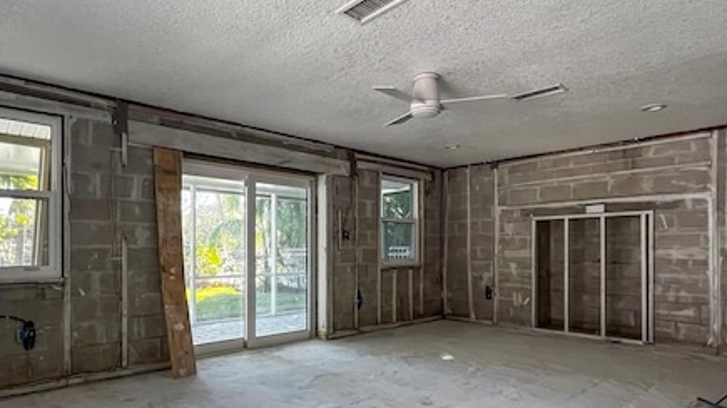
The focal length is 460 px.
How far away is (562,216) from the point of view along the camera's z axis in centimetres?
666

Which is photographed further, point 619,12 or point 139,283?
point 139,283

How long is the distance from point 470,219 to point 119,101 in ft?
17.6

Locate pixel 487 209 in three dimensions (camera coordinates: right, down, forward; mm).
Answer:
(1842, 107, 7373)

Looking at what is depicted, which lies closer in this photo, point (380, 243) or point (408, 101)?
point (408, 101)

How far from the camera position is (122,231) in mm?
3988

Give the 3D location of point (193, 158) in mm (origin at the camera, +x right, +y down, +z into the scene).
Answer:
(-1770, -472, 4632)

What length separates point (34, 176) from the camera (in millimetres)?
3534

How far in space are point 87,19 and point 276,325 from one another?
157 inches

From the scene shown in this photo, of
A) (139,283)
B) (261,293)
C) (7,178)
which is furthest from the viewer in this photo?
(261,293)

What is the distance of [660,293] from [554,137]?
2255 mm

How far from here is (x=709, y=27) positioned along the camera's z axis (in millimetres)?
3081

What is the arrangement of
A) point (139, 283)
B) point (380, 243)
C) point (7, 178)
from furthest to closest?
point (380, 243) > point (139, 283) > point (7, 178)

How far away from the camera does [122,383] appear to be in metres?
3.63

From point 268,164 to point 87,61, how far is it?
2.35 metres

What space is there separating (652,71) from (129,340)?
4789mm

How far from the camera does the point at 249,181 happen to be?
5175 millimetres

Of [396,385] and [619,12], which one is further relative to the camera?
[396,385]

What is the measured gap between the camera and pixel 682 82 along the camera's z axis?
13.4ft

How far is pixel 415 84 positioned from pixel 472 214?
4.17 meters

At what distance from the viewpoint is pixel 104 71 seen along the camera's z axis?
11.0 ft

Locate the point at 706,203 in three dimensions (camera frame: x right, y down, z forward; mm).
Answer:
(3789, 12, 5722)

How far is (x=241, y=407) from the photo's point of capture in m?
3.21
